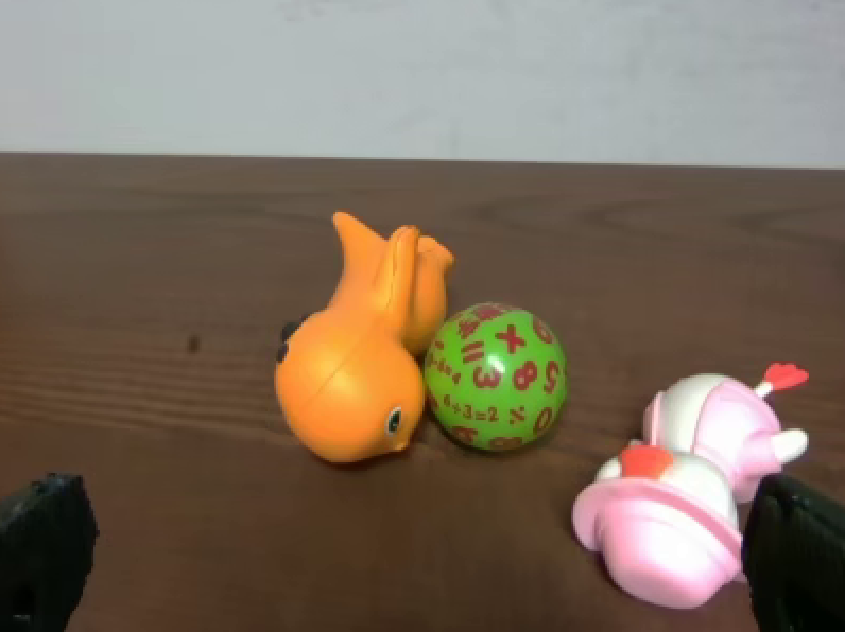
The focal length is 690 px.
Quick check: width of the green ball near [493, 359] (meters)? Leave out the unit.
0.062
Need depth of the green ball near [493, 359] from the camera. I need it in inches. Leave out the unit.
11.6
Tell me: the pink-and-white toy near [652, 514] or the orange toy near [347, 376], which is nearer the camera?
pink-and-white toy
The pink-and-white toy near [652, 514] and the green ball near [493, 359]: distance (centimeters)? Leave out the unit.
8.7
